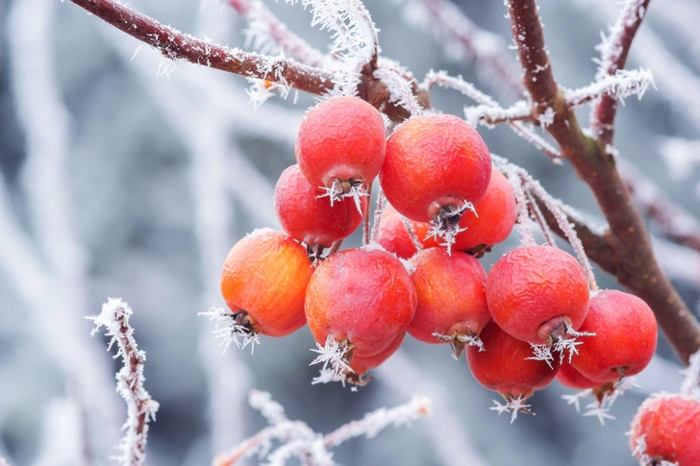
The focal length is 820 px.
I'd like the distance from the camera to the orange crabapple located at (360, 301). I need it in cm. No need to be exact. 17 cm
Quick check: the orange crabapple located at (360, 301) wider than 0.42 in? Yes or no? yes
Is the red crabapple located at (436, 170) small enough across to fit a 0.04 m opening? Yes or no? yes
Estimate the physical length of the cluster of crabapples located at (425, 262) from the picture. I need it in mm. 90 mm
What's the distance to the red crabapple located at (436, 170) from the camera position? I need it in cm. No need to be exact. 17 cm
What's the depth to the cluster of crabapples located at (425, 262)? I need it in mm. 187 mm
